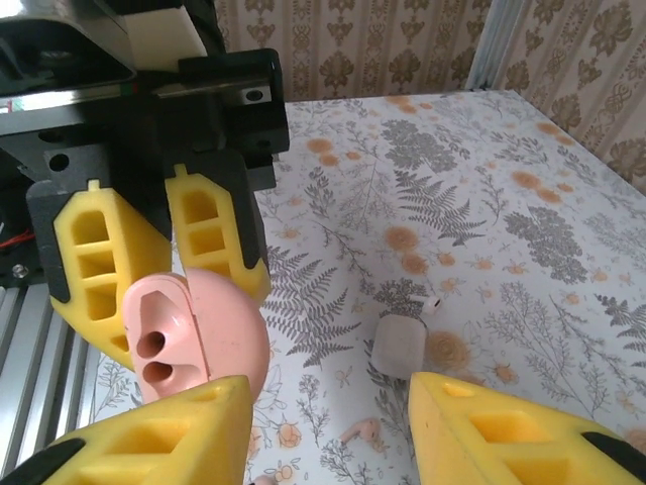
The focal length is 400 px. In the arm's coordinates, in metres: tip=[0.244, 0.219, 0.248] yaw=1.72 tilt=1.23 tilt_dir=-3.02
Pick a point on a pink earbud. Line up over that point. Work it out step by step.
Pink earbud: at (360, 432)
Spot straight below the gripper: below the image
Offset right in the image ≈ 0.045 m
Offset up in the image ≈ 0.073 m
Image right, in the arm's axes = (cos(yaw), sin(yaw)) = (cos(1.72), sin(1.72)) = (-0.149, 0.989)
Image up, in the arm's axes = (-sin(yaw), cos(yaw)) = (-0.989, -0.149)
Move = offset right · image right + offset up · image up = 0.045 · (-0.149, 0.989) + 0.073 · (-0.989, -0.149) = (-0.079, 0.034) m
New position = tip + move = (0.244, 0.219) + (-0.079, 0.034) = (0.165, 0.253) m
Distance to move = √((-0.079)² + 0.034²) = 0.086 m
Lined up to begin with (within 0.02 m)? 0.086 ≥ 0.02, so no
